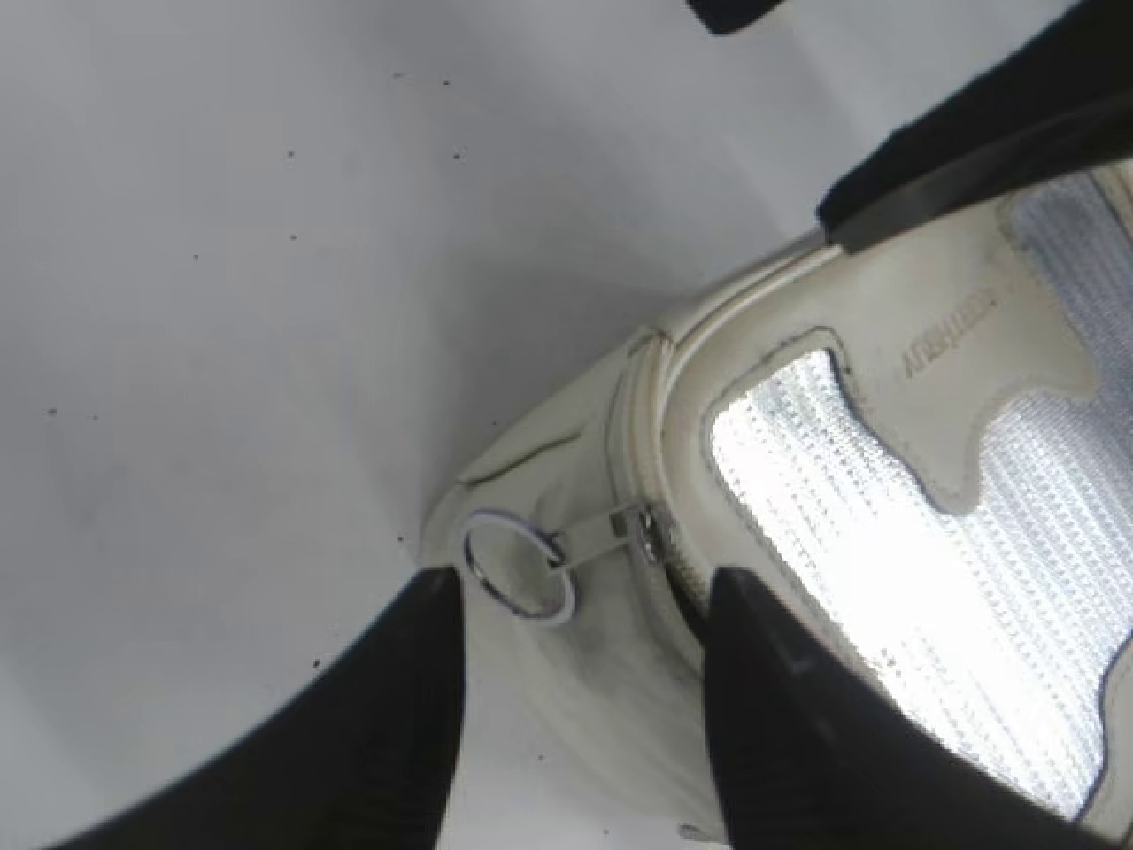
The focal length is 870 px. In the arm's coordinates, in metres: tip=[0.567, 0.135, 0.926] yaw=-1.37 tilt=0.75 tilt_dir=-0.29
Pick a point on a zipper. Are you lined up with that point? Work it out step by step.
Zipper: pixel (620, 533)
Spot straight below the gripper: (361, 646)
Error right in the picture: about 0.020 m
Error up in the picture: about 0.020 m
Picture right, in the arm's axes = (cos(yaw), sin(yaw)) = (cos(-1.37), sin(-1.37)) = (0.199, -0.980)
Picture up, in the arm's axes = (-sin(yaw), cos(yaw)) = (0.980, 0.199)
Move = error right * picture right + error up * picture up = 0.020 * (0.199, -0.980) + 0.020 * (0.980, 0.199) = (0.024, -0.016) m
Goal = tip + move = (0.567, 0.135) + (0.024, -0.016) = (0.591, 0.119) m
Length of the move = sqrt(0.024^2 + (-0.016)^2) = 0.029 m
Lined up (within 0.02 m)? 0.029 >= 0.02, so no
